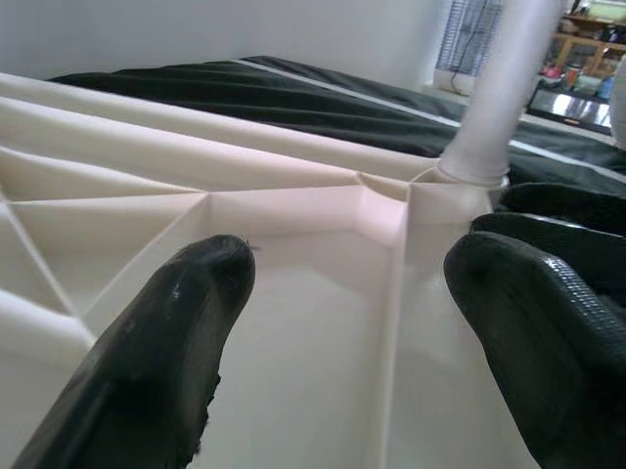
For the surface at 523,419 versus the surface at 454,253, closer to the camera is the surface at 523,419.
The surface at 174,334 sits 2.4 in from the camera.
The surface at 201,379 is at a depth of 2.7 in.
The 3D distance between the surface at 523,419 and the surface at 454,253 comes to 1.6 in.
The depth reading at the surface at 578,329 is 2.4 in.
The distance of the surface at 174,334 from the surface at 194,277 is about 0.6 in.
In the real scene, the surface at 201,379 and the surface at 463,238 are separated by 2.6 in, point to point.
